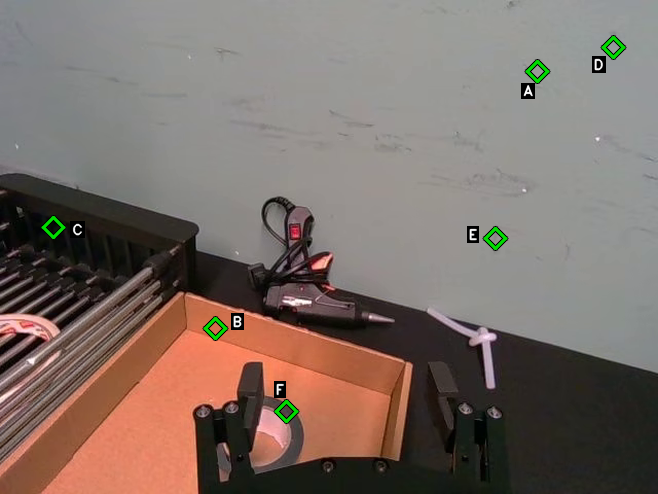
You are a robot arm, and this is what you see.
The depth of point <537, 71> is 29.1 centimetres.
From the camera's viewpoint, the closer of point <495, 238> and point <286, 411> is point <286, 411>.
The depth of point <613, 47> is 27.2 centimetres.
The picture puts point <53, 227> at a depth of 38.0 centimetres.
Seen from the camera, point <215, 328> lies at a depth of 35.1 centimetres.
